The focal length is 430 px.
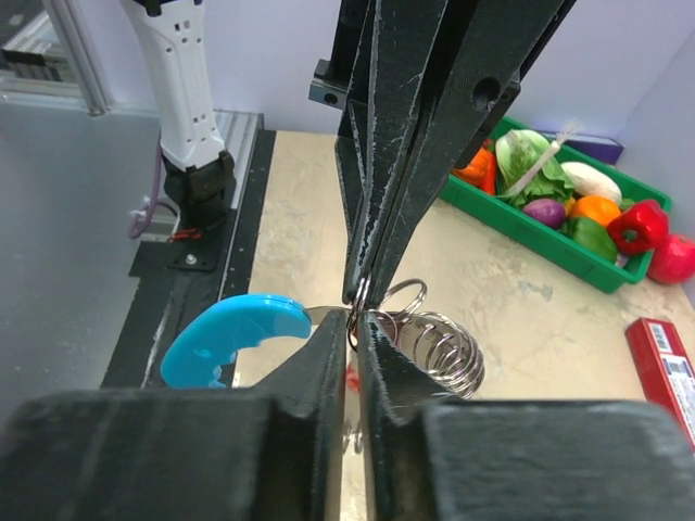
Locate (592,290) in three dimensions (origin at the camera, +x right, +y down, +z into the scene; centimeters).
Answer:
(37.8, 3.7, 67.9)

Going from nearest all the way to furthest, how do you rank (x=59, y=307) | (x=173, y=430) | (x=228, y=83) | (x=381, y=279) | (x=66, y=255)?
(x=173, y=430) < (x=381, y=279) < (x=59, y=307) < (x=66, y=255) < (x=228, y=83)

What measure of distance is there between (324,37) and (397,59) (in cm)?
70.1

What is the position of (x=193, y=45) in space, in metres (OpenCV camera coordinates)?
(-0.167, -0.228, 0.434)

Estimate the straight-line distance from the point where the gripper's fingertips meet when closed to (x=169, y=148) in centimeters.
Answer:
46.7

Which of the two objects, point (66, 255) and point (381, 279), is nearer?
point (381, 279)

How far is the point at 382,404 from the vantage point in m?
0.070

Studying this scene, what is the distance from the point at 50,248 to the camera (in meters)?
0.608

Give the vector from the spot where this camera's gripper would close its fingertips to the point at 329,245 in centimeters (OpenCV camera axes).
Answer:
(-4.0, -5.1, 52.7)

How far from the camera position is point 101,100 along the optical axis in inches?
31.16

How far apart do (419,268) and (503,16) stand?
56.0cm

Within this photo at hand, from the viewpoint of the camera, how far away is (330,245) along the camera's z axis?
2.221ft

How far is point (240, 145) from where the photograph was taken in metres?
0.791

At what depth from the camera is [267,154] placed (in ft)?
2.607

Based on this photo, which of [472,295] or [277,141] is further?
[277,141]

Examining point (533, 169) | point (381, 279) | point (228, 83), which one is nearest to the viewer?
point (381, 279)

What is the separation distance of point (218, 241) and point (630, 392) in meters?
0.624

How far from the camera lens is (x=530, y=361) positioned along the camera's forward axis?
1.934 feet

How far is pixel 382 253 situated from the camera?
14.3cm

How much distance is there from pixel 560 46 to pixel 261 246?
629mm

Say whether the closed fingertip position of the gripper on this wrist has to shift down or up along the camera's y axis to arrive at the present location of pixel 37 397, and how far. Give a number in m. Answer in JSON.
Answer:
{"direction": "down", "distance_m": 0.133}

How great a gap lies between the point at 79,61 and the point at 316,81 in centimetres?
77.1

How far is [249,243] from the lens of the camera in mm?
664

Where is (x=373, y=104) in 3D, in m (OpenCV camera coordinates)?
(0.005, -0.049, 0.130)

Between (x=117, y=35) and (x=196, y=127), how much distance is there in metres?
0.386

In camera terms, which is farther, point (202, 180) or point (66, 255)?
point (66, 255)

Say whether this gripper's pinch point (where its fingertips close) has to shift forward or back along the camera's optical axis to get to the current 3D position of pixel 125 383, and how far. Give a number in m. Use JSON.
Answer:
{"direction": "forward", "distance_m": 0.356}
